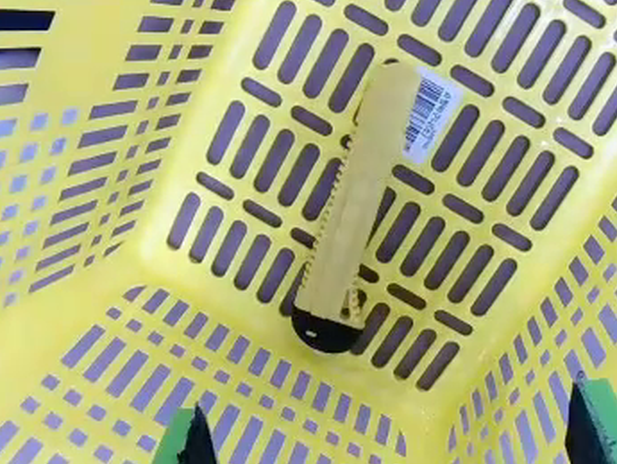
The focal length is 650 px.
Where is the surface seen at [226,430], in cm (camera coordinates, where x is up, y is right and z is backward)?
(-8.8, -3.7, -27.9)

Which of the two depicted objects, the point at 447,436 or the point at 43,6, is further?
the point at 447,436

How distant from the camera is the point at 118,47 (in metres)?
0.216

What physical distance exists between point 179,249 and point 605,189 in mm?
217

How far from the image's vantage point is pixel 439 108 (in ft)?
0.938

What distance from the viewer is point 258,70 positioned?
30.0 centimetres

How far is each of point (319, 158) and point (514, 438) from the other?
0.511ft

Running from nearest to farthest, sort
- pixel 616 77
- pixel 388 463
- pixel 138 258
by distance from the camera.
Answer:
pixel 616 77 < pixel 388 463 < pixel 138 258

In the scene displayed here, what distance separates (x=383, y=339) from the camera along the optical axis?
33.0 cm

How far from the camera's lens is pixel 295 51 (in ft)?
0.962

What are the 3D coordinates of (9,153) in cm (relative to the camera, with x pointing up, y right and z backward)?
(2.5, -9.7, -19.4)

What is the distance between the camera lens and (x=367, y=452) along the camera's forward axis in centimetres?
30.4

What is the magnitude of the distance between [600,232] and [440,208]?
7.6 centimetres

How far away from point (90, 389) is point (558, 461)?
193 mm

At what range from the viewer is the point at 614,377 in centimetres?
21.3

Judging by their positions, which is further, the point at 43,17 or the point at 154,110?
the point at 154,110

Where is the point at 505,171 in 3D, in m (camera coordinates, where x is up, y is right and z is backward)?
(0.028, 0.092, -0.293)

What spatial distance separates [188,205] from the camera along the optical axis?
1.082 feet

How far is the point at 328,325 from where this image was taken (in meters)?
0.318

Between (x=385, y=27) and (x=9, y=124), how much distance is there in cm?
17.2

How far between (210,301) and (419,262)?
0.366 feet

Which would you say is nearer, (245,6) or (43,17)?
(43,17)

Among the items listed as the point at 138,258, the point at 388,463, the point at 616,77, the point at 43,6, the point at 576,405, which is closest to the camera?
the point at 576,405
